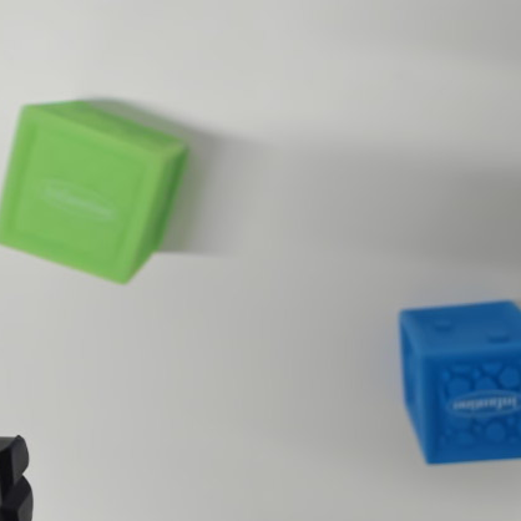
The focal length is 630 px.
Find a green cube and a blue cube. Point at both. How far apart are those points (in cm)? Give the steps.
Green cube: at (92, 176), depth ≈ 24.1 cm
Blue cube: at (477, 360), depth ≈ 26.2 cm
Difference in the image plane ≈ 16.9 cm
Depth difference = 26.2 − 24.1 = 2.1 cm
Straight-line distance = √(difference in the image plane² + depth difference²) = √(16.9² + 2.1²) = 17.0 cm
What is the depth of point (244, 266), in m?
0.305
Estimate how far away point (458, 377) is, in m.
0.264
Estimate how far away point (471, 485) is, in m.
0.339
